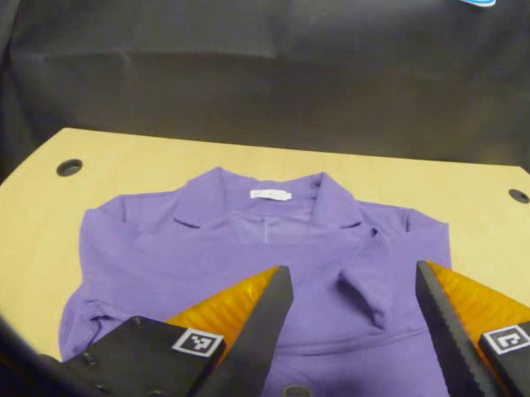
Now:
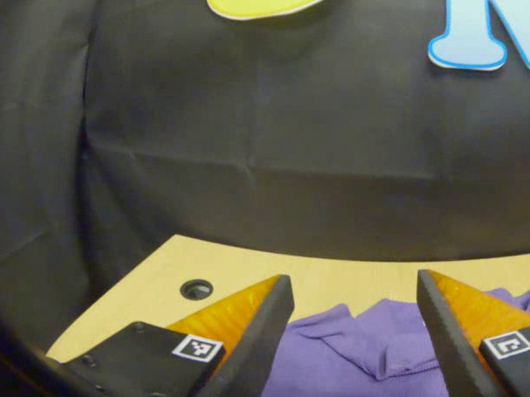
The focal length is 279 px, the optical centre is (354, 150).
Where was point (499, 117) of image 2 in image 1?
[343, 13]
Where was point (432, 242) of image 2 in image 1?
[275, 124]
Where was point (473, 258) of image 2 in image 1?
[319, 151]
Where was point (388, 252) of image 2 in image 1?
[237, 134]
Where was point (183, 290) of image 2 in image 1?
[60, 170]
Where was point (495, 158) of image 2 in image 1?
[337, 50]
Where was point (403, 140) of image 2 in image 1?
[251, 26]
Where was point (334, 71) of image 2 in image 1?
out of view
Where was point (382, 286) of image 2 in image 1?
[224, 164]
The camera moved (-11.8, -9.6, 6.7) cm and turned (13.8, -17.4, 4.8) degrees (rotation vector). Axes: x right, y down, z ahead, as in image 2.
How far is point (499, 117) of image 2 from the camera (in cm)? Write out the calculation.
In image 1: (343, 13)
Lens distortion: too large to triangulate
Depth ≈ 36.8 cm
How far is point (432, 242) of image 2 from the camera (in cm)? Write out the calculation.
In image 1: (275, 124)
Lens distortion: too large to triangulate
Depth ≈ 43.6 cm
